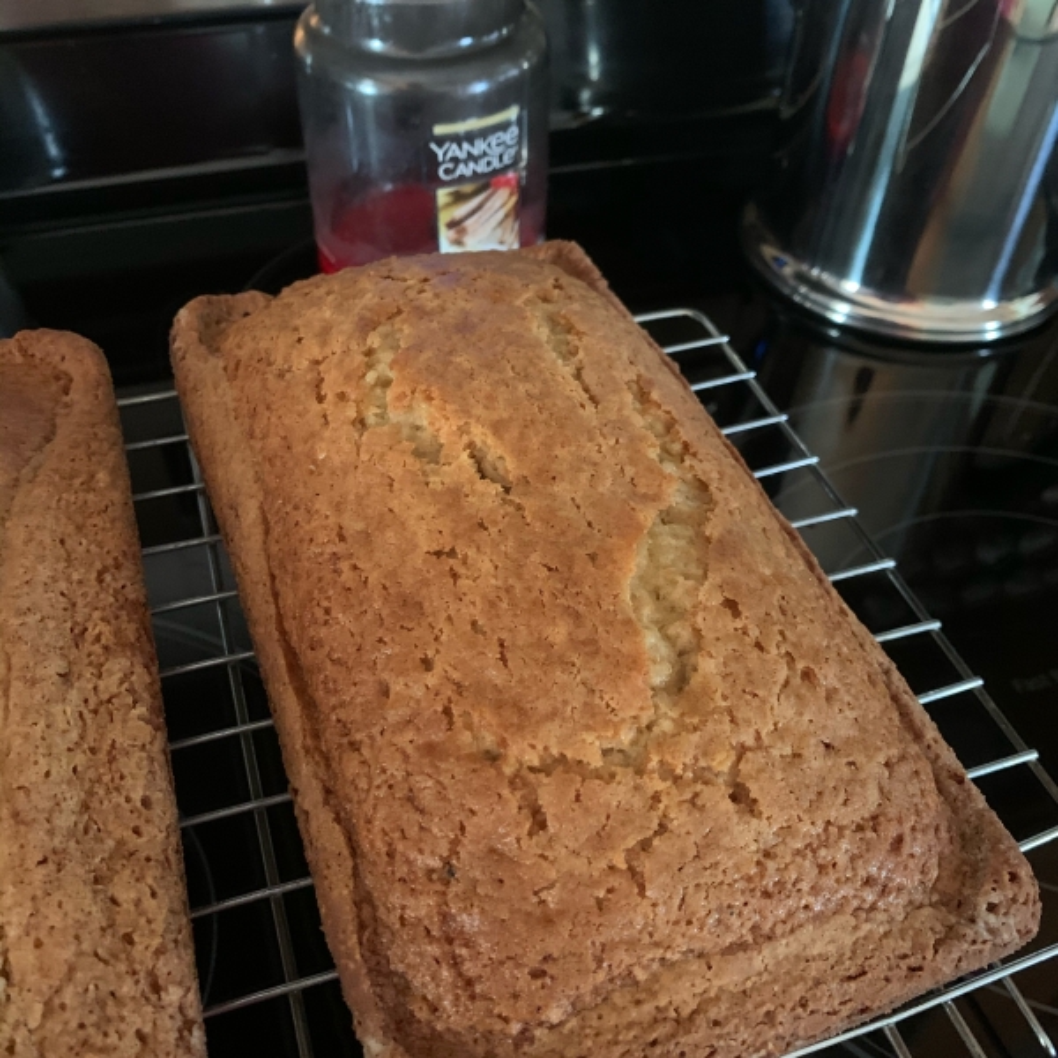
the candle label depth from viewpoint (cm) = 70.5
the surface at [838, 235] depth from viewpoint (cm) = 72.6
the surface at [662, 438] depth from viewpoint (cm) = 57.0
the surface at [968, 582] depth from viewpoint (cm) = 64.0
